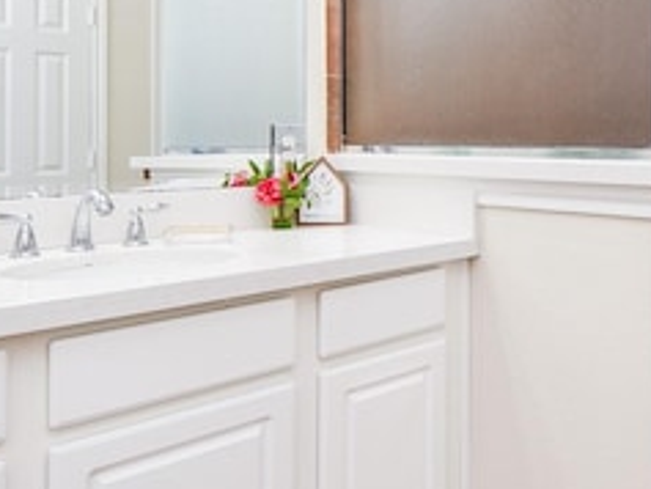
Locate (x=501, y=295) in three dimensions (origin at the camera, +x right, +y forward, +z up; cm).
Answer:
(39, 167, -11)

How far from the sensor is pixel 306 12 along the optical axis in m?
2.08

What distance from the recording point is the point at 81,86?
1.86 m

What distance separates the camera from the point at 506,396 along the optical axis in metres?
1.68

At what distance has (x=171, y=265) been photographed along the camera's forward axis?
163cm

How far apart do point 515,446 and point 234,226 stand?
0.89m

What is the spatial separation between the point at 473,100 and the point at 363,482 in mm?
842

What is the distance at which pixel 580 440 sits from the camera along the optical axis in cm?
152

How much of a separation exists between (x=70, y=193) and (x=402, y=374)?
2.69 feet

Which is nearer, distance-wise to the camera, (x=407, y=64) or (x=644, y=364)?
(x=644, y=364)

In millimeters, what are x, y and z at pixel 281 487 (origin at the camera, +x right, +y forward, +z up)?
(-55, 1521, -425)

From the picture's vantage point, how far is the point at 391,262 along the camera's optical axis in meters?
1.57

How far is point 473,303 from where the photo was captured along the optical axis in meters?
1.74

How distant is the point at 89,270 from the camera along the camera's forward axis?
5.58ft

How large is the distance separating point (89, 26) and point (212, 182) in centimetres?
46

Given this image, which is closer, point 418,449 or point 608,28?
point 608,28

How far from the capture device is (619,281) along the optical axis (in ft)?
4.59

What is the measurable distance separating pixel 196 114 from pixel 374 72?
1.48 feet

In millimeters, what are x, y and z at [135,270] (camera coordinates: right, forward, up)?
(-340, 1656, -37)

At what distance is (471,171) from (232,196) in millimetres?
670
